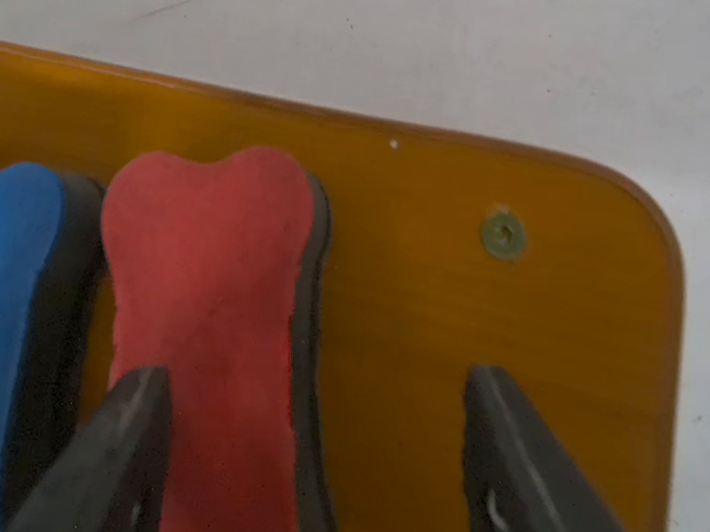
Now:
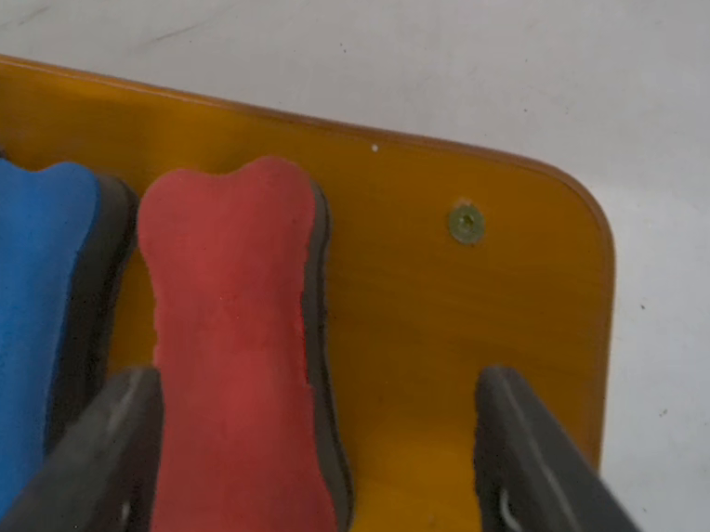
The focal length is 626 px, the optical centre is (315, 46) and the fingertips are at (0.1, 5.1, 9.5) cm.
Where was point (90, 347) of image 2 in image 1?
[59, 379]
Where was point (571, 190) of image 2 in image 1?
[633, 198]
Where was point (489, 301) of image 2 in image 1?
[530, 328]
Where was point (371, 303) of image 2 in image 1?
[382, 325]
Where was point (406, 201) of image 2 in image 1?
[431, 207]
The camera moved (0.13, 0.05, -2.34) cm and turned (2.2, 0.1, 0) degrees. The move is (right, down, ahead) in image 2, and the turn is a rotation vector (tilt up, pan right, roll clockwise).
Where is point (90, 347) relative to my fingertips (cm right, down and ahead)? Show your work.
Match in image 1: (59, 379)
Lens distortion: small
With the camera's turn undone = (59, 379) rotated by (-2.2, -0.1, 0) degrees = (52, 411)
Shift in y = 411 - 347 = 64 px
Pixels from centre = 411 - 46 = 365 px
Depth = (focal length * move down - pixels from centre * move ahead) / shift = (626 * 0.05 - 365 * (-2.34)) / 64 = (31.3 - (-854.1)) / 64 = 885.4 / 64 = 13.8 cm
Right of the camera ~ -4.9 cm
Down from the camera ~ 6.2 cm
From the fingertips = (right, down, depth) - fingertips = (-4.9, 6.2, 13.8) - (0.1, 5.1, 9.5) = (-5.0, 1.1, 4.3) cm
Is that point where the fingertips would close? no
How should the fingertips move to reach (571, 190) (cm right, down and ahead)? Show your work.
Match in image 1: (633, 198)
Lens distortion: small
With the camera's turn undone = (633, 198) rotated by (-2.2, -0.1, 0) degrees = (635, 224)
Shift in x = 635 - 571 = 64 px
Pixels from centre = 635 - 315 = 320 px
Depth = (focal length * move right - pixels from centre * move ahead) / shift = (626 * 0.13 - 320 * (-2.34)) / 64 = (81.38 - (-748.8)) / 64 = 830.18 / 64 = 13.0 cm
Right of the camera ~ 5.4 cm
Down from the camera ~ 2.8 cm
From the fingertips = (right, down, depth) - fingertips = (5.4, 2.8, 13.0) - (0.1, 5.1, 9.5) = (5.3, -2.3, 3.5) cm
Is that point where the fingertips would close? no
